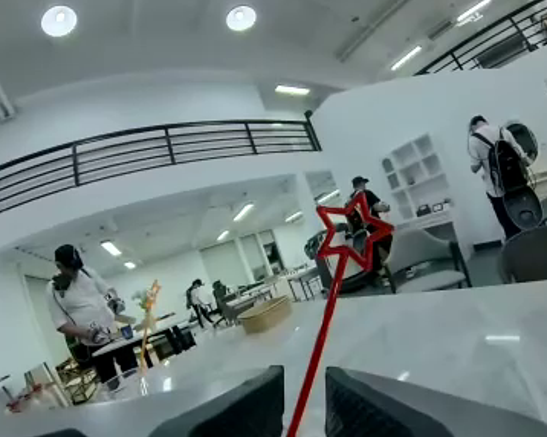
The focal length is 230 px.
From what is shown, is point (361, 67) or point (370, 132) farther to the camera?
point (361, 67)

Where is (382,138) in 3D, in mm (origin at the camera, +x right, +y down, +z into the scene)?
(1785, -1396, 3580)

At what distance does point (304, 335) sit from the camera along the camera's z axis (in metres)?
0.466

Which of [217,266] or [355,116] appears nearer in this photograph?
[355,116]

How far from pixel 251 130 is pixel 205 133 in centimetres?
89.2

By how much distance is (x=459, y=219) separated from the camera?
2625mm

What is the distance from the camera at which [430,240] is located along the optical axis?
143.8cm

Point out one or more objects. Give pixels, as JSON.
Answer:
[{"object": "red star stick", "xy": [318, 346]}]

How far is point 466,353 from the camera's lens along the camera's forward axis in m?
0.178

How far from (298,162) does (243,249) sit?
8.829 feet

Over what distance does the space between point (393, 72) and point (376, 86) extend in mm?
4248

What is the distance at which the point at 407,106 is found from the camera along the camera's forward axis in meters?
3.091

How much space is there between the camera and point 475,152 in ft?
5.438

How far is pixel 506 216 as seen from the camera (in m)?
1.530

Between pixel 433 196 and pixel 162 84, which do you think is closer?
pixel 433 196

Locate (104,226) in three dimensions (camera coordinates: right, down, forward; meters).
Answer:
(-2.880, 0.060, 3.579)

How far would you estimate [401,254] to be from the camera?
1.495 meters

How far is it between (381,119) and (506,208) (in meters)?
2.582
